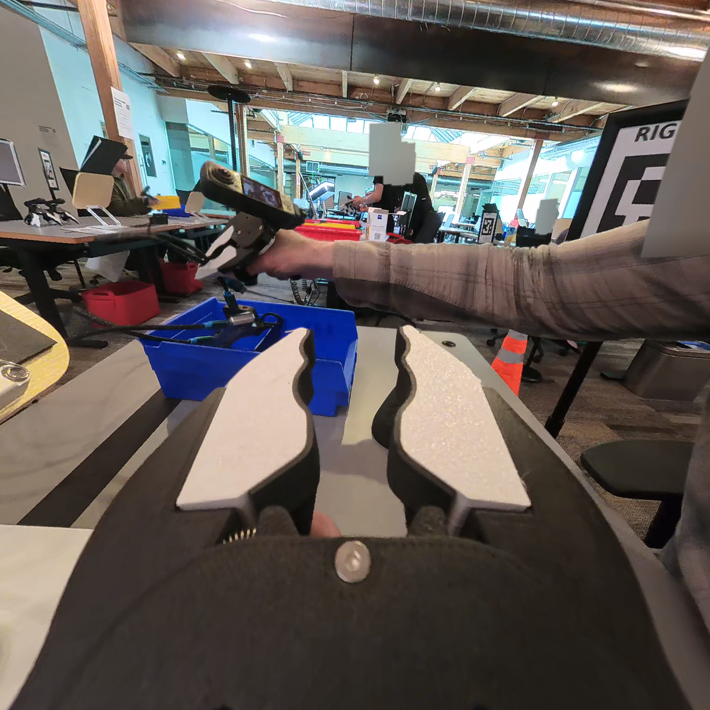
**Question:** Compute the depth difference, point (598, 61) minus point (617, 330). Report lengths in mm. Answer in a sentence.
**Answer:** It's 2952 millimetres farther away.

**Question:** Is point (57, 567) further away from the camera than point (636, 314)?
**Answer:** no

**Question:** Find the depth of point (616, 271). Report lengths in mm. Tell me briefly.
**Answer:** Around 323 millimetres.

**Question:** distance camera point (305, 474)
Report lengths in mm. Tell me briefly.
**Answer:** Estimated at 71 millimetres.

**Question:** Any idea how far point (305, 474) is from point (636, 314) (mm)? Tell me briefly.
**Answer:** roughly 419 millimetres

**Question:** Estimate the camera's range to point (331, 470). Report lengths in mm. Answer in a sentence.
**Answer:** The camera is 361 millimetres from point (331, 470).

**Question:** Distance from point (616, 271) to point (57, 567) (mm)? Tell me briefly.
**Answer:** Best guess: 595 millimetres.

